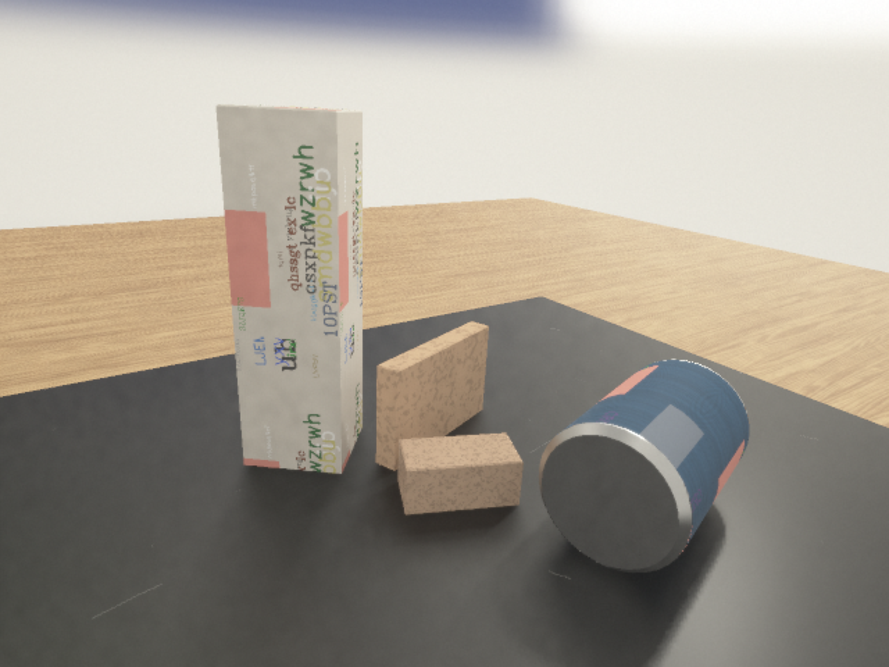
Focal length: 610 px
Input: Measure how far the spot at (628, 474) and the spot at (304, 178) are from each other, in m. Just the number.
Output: 0.20
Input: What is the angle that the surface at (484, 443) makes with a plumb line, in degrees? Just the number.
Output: 90
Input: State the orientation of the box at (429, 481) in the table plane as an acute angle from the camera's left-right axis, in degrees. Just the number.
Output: 11
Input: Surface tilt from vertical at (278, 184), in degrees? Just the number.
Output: 0
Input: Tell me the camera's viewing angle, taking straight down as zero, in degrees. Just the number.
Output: 69
